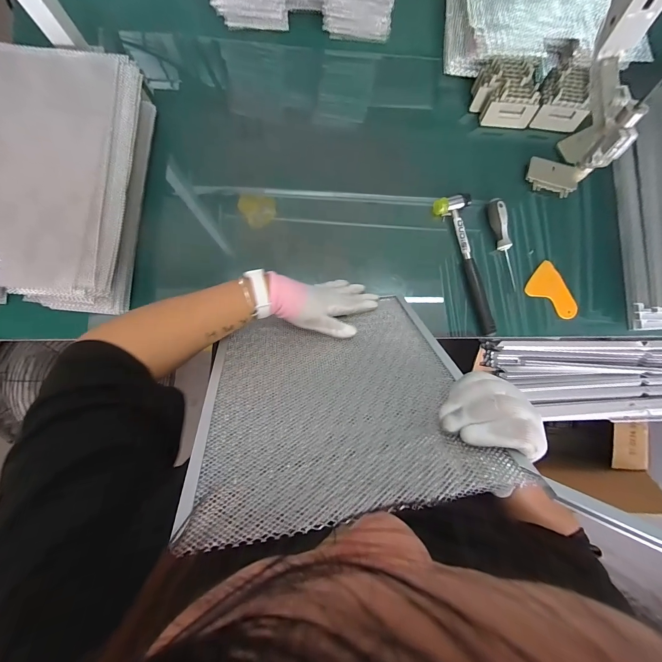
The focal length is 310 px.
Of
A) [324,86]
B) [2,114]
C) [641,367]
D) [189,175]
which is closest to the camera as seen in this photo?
[2,114]

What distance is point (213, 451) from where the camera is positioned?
284 mm

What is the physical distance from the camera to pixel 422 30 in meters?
0.568

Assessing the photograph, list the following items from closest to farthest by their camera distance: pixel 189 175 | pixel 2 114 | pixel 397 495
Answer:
pixel 397 495
pixel 2 114
pixel 189 175

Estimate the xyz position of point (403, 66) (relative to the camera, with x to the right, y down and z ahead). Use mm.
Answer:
(138, -499, 589)

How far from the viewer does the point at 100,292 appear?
42.0cm

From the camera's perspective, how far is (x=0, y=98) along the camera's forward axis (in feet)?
1.379

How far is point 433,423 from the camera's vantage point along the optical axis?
0.960ft

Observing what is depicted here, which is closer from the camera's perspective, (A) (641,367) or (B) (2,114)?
(B) (2,114)

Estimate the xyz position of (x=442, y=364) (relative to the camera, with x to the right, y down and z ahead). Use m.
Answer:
(0.129, 0.039, 0.359)

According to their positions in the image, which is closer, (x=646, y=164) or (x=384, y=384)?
(x=384, y=384)

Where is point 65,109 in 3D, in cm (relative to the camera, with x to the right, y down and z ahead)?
(-37.6, -31.4, 44.3)

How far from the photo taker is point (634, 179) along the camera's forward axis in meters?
0.523

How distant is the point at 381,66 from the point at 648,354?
82.0 centimetres

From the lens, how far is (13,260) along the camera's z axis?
41.1cm

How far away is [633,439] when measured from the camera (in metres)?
0.906

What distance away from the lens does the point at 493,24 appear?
478 millimetres

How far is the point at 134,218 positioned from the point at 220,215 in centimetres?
54.0

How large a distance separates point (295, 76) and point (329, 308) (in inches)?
19.87

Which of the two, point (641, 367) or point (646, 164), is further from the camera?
point (641, 367)

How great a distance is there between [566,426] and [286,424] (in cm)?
108.7

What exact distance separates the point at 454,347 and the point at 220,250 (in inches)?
32.22

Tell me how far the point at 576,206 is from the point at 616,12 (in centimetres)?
55.8
